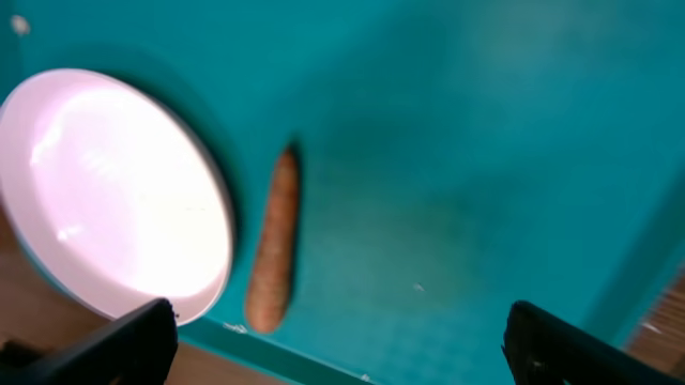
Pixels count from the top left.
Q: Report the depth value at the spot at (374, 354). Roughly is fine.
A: Roughly 0.24m.
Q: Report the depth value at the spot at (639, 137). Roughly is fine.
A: Roughly 0.16m.
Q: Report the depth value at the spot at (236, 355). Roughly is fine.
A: Roughly 0.27m.
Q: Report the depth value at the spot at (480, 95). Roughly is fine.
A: Roughly 0.17m.
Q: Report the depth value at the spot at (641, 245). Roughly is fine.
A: Roughly 0.17m.
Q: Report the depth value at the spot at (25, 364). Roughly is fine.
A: Roughly 0.36m.
